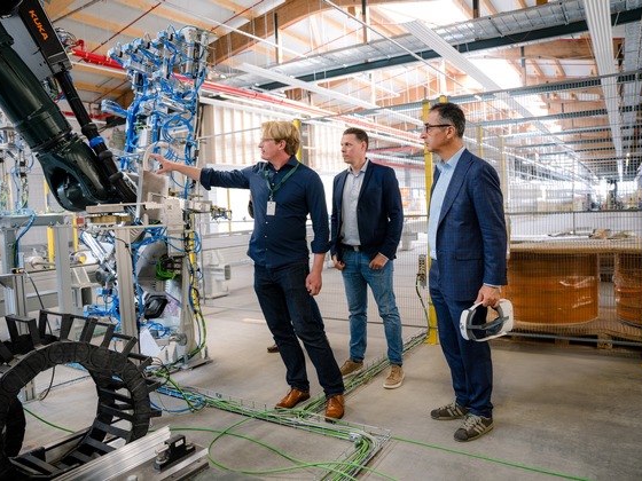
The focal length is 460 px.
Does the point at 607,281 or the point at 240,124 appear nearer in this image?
the point at 607,281

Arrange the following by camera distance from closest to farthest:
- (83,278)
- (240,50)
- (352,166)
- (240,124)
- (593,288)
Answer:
(352,166)
(593,288)
(83,278)
(240,50)
(240,124)

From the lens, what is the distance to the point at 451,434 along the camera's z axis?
2.41m

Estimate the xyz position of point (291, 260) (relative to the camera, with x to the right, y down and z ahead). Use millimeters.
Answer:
(-161, 110, 2528)

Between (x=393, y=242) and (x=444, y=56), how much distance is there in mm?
3801

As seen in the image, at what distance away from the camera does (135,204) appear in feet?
8.33

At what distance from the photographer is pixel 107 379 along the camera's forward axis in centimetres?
209

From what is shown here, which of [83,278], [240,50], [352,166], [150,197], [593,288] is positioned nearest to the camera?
[150,197]

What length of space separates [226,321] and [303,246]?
2.93 metres

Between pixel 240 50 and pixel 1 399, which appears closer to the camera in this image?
pixel 1 399

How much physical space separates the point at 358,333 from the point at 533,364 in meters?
1.34

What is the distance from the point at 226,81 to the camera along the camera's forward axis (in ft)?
24.7

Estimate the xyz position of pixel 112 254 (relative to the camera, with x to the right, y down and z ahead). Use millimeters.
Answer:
(-1565, 108, 3445)

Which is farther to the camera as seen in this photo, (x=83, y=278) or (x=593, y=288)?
(x=83, y=278)

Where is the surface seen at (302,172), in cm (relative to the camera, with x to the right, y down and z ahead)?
(-11, -38, 259)

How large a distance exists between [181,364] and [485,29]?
540 centimetres

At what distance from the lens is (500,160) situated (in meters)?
4.45

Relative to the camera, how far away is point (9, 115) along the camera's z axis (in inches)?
90.6

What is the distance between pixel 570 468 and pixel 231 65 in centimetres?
715

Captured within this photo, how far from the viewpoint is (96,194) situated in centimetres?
264

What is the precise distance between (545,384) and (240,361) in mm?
2261

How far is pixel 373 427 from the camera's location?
2468mm

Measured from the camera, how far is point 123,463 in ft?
6.00
